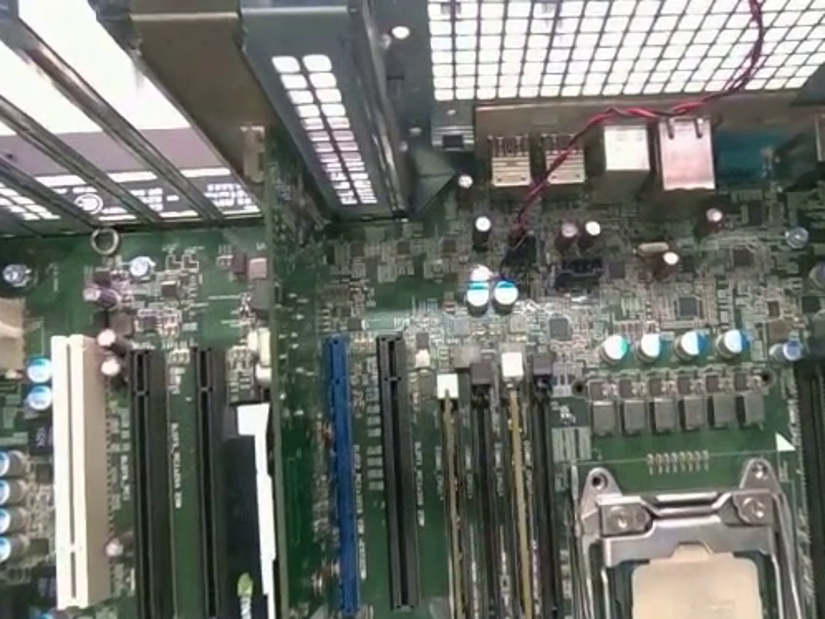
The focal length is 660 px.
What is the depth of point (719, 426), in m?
0.224
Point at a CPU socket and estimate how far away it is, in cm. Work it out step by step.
Location: (693, 618)
Edge pixels: (582, 604), (800, 591)
Size in the image = √((800 - 582)² + (604 - 591)²) = 218 px
True size ≈ 7.5 cm
Depth = focal length · true size / size in the image = 660 · 7.5 / 218 = 22.7 cm
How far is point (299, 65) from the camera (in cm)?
13.5
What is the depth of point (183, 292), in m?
0.223
